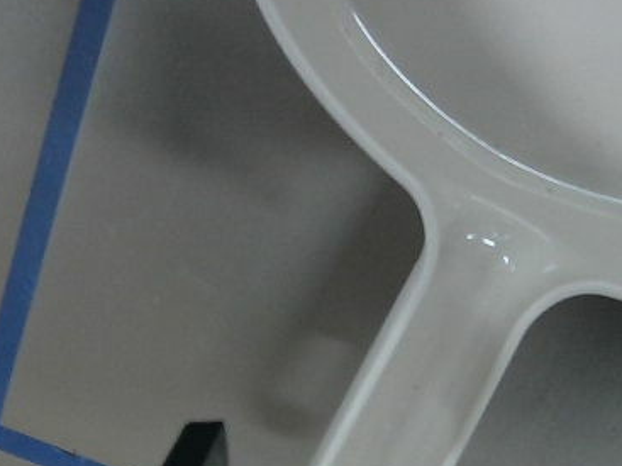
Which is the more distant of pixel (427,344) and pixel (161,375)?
pixel (161,375)
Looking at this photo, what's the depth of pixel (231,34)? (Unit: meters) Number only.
0.251
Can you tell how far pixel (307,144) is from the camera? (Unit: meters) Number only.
0.253
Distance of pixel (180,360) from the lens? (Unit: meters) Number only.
0.270
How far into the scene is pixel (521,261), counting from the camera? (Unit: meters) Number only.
0.210
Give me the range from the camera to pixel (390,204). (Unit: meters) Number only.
0.252
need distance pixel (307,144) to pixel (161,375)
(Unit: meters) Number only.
0.093
